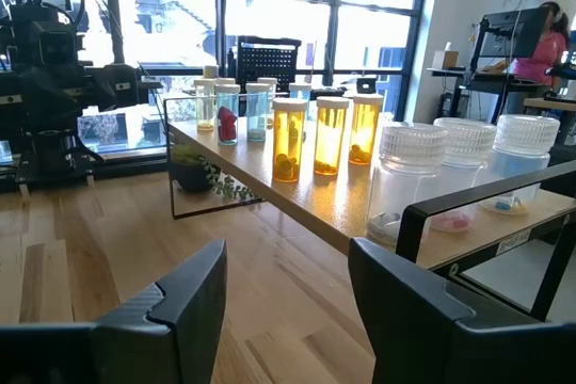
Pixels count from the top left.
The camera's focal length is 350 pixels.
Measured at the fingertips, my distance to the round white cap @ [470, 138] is 19cm.
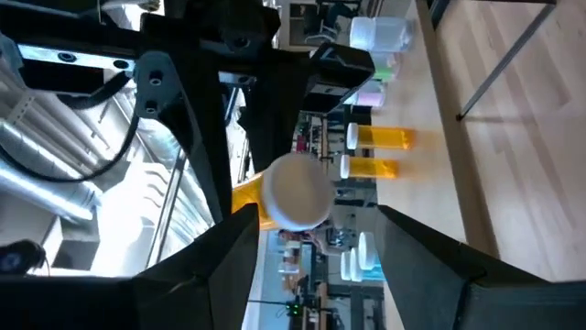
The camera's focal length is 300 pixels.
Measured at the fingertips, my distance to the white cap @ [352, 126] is 20cm.
